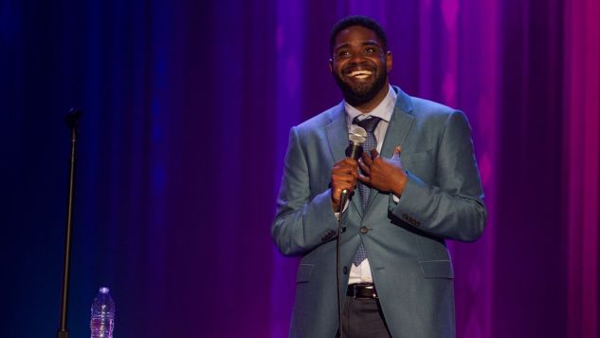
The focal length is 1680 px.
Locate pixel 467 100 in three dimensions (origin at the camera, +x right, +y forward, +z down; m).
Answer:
(0.83, 8.26, -0.34)

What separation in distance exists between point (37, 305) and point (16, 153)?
929 mm

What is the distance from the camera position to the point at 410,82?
859 cm

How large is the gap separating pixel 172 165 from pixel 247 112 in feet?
1.97

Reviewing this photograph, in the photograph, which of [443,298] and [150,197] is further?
[150,197]

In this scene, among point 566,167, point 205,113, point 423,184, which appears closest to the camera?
point 423,184

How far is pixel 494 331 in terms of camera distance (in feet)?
26.6

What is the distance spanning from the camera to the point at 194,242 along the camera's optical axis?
31.0 ft

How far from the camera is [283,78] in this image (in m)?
9.12

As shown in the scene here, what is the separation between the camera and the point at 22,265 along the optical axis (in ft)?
33.3

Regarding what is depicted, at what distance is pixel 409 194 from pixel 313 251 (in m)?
0.50

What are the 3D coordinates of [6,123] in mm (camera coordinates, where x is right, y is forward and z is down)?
(-1777, 10148, -272)

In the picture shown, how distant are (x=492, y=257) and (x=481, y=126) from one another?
64 centimetres

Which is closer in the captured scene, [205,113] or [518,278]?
[518,278]

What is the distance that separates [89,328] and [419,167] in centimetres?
537

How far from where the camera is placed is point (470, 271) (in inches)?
320

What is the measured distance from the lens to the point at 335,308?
472cm

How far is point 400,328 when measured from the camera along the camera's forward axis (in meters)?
4.59

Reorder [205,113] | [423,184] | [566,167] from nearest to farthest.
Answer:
[423,184] → [566,167] → [205,113]

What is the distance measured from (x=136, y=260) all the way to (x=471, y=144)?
4932 millimetres

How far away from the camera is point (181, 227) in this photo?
31.2 feet

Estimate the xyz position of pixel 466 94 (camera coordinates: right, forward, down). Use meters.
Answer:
(0.82, 8.27, -0.37)
